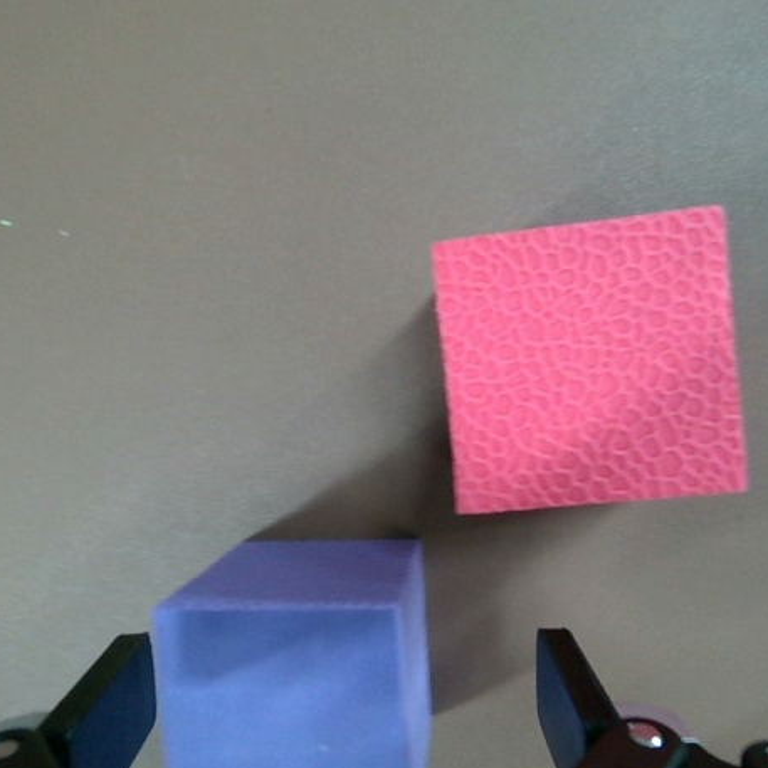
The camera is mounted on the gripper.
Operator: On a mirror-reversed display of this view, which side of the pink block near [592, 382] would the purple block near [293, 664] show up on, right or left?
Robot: right
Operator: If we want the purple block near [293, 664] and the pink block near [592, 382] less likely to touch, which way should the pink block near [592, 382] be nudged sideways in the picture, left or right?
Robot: right
